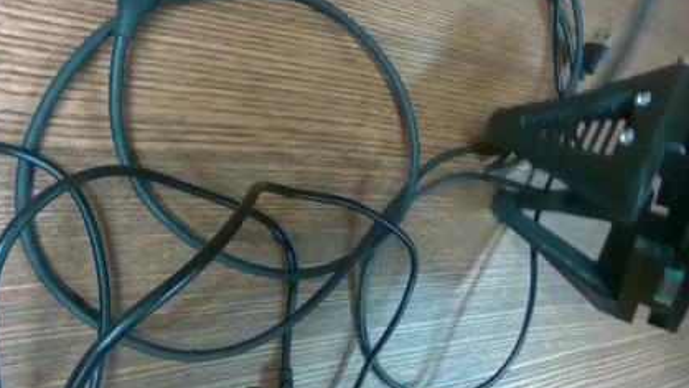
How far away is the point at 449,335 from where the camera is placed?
0.284 meters

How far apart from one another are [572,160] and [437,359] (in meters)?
0.129

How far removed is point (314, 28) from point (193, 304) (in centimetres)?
12.2

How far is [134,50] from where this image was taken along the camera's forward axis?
7.41 inches

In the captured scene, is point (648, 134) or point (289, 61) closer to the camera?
point (648, 134)

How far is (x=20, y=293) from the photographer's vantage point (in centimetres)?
17.2

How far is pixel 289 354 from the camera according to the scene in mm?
227

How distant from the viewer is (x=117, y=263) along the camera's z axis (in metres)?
0.188

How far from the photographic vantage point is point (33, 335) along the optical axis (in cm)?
17.4

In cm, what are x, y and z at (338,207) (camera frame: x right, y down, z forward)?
(-0.2, 0.6, 23.9)

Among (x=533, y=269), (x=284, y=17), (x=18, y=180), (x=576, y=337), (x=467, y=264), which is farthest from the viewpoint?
(x=576, y=337)

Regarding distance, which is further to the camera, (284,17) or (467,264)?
(467,264)

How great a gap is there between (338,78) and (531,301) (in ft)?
0.599

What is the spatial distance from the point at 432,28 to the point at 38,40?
0.556ft

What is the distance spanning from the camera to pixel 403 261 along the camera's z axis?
262mm

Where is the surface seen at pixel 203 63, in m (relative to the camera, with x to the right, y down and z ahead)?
(-0.052, -0.048, 0.202)

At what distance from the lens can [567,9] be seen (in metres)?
0.322

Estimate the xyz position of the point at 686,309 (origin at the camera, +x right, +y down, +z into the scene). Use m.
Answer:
(0.143, 0.048, 0.218)

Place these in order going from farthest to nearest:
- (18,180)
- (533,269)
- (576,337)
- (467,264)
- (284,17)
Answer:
(576,337), (533,269), (467,264), (284,17), (18,180)

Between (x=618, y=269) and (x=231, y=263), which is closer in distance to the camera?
(x=231, y=263)

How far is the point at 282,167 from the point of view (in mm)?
223

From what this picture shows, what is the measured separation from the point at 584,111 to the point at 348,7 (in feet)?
0.359

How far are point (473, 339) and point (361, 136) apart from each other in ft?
0.445
